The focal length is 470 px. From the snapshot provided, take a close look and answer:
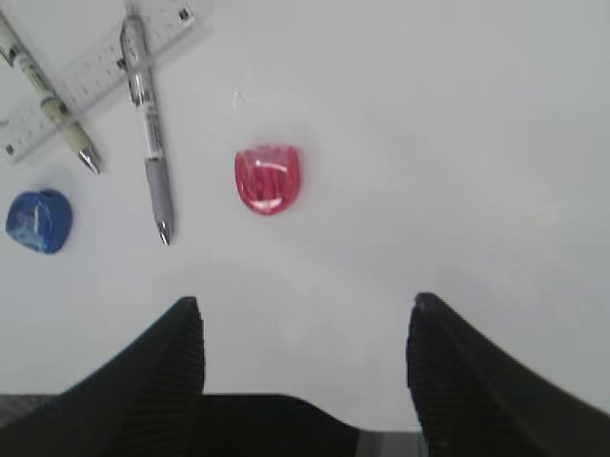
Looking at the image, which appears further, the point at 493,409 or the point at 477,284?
the point at 477,284

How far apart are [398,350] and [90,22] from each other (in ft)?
0.93

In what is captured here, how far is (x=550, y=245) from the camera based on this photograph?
0.26 metres

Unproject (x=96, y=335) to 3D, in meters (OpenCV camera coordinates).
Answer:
(-0.149, 0.089, 0.335)

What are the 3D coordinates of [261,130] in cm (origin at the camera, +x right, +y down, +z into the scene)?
(-2.8, -4.9, 28.6)

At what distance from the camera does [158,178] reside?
0.30 m

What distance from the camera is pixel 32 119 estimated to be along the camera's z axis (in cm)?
30.7

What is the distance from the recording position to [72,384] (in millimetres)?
346

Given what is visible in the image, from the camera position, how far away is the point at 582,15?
0.789ft

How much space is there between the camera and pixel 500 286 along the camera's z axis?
0.27 meters

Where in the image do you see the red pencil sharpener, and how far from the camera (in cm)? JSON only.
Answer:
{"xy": [268, 177], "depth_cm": 27.4}

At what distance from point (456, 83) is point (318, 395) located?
0.687 feet

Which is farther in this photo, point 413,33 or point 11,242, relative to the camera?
point 11,242

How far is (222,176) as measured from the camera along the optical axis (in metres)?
0.30

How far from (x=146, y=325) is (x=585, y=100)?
30.1 cm

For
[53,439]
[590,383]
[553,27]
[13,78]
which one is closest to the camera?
[53,439]

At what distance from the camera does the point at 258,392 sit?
314 mm

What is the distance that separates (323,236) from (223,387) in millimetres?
128
